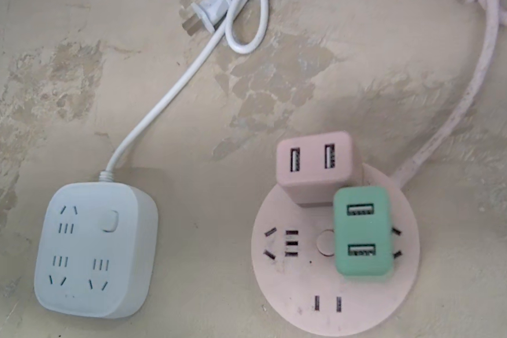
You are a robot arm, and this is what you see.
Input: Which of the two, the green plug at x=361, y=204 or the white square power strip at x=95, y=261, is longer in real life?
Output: The white square power strip
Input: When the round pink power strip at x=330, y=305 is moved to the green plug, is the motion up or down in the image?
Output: Up
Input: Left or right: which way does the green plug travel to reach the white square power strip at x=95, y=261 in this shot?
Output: Left
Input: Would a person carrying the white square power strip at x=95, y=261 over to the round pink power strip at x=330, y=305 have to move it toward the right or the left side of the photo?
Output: Right
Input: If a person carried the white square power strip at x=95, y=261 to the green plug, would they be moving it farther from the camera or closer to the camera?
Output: Closer
